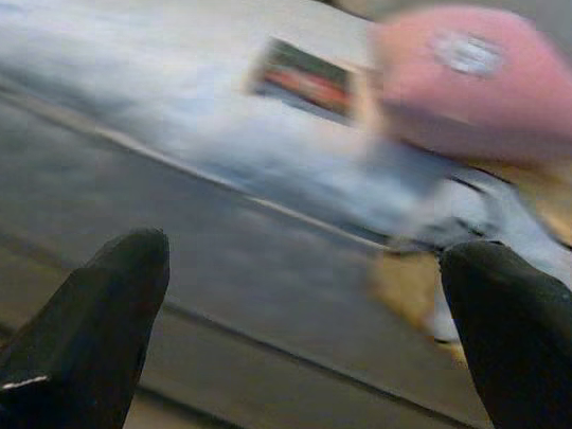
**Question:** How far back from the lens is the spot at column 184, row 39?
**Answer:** 66.9 centimeters from the camera.

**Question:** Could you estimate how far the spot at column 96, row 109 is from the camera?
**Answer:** Roughly 54.7 centimeters.

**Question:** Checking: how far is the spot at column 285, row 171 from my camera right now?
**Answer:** The spot at column 285, row 171 sits about 53.7 centimeters away.

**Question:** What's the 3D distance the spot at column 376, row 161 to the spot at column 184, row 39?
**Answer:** My estimate is 35.9 centimeters.

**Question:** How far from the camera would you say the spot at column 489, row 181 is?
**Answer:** The depth is 52.0 centimeters.

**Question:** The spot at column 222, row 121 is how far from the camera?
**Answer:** I'd estimate 54.4 centimeters.

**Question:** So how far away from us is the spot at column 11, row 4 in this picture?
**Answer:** Estimated at 58.7 centimeters.

